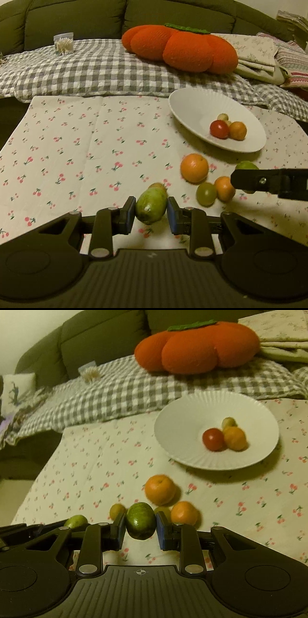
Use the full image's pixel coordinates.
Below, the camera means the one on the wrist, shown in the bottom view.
Hey, which is nearer the camera, the darker green fruit at (141, 520) or the white plate at (180, 421)?
The darker green fruit.
I'm wondering how far the red fruit at (213, 439) is from the white plate at (180, 421).
About 8.3 centimeters.
Find the depth of the red fruit at (213, 439).
About 25.9 centimeters.
